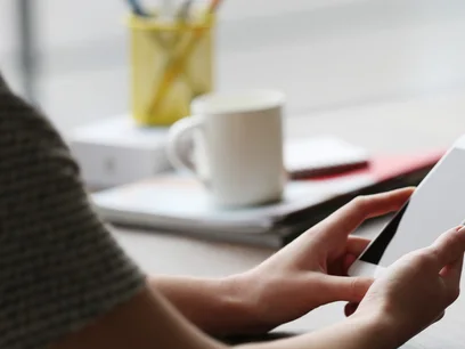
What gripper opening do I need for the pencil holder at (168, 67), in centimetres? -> 7.7 centimetres
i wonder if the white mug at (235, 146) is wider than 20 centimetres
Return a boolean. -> false
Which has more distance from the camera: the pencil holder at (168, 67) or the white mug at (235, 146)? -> the pencil holder
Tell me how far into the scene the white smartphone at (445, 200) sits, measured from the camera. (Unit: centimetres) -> 112.6 centimetres
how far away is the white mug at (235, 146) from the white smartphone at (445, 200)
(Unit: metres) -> 0.254 metres
